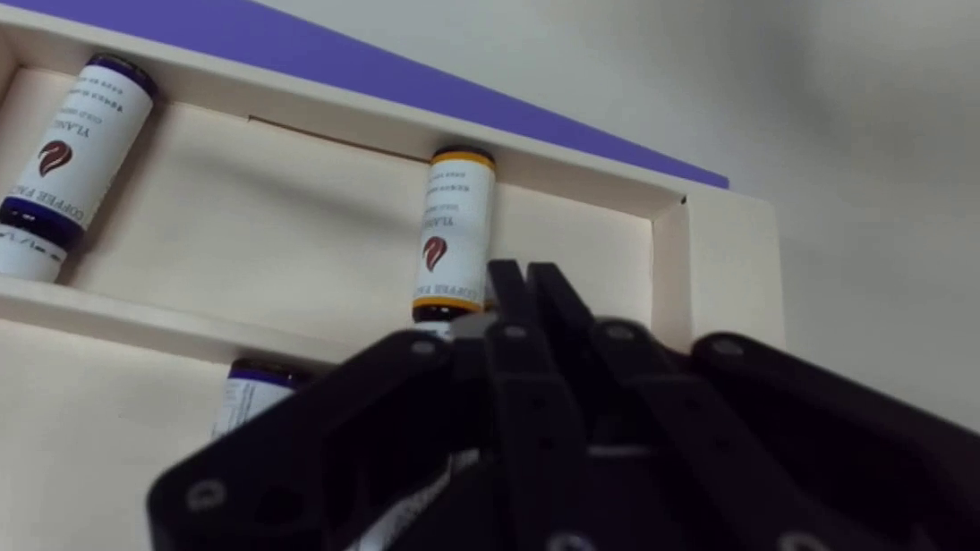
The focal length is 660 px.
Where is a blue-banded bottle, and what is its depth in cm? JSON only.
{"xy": [80, 143], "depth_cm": 20.2}
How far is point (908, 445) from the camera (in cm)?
9.5
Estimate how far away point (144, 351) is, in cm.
20.5
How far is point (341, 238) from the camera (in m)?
0.232
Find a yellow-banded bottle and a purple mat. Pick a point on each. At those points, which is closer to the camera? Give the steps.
Yellow-banded bottle: pixel (457, 229), depth ~ 21.7 cm
Purple mat: pixel (281, 40), depth ~ 26.0 cm
Depths: 21.7 < 26.0
Answer: yellow-banded bottle
